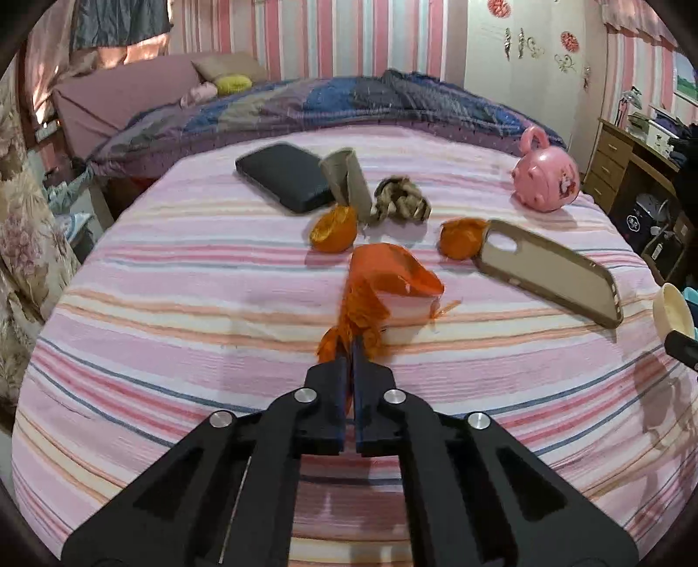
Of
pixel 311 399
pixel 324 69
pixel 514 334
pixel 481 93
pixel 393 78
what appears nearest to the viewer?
pixel 311 399

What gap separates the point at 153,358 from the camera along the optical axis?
13.1 cm

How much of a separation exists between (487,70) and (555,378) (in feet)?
7.764

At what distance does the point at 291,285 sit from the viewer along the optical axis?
0.178 m

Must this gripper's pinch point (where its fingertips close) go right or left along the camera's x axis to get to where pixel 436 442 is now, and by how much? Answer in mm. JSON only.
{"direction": "right", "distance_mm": 22}

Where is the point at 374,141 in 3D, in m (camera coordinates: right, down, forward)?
(0.036, -0.192, 0.344)

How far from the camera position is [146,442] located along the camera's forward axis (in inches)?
3.66

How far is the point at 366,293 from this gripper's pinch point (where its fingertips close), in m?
0.028

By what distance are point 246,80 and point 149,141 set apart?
104.6 centimetres

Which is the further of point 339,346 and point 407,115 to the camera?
point 407,115

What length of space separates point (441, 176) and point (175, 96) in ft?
6.922

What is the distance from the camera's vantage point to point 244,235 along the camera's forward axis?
0.218 meters

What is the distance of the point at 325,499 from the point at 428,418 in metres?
0.068

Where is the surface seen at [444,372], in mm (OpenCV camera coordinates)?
(51, 51, 131)

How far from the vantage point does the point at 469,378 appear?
0.418ft

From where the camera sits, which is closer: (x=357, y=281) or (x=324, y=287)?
(x=357, y=281)

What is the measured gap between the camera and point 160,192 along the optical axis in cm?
28.9

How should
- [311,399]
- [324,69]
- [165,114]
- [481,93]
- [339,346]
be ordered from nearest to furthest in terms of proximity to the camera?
[311,399] < [339,346] < [165,114] < [481,93] < [324,69]

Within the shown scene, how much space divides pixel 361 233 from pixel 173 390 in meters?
0.178

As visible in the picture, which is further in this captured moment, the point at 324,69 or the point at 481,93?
the point at 324,69

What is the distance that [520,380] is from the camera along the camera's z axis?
122mm

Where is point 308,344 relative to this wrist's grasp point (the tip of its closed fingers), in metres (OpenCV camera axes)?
(-0.022, 0.002, 0.016)

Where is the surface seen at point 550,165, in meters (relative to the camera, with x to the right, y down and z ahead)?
(0.226, -0.126, 0.219)

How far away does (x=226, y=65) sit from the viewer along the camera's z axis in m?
1.642

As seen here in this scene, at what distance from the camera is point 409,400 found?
0.244ft

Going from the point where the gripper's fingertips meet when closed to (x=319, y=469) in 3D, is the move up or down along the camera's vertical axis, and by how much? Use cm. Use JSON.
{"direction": "down", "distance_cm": 5.0}

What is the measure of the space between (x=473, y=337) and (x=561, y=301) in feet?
0.297
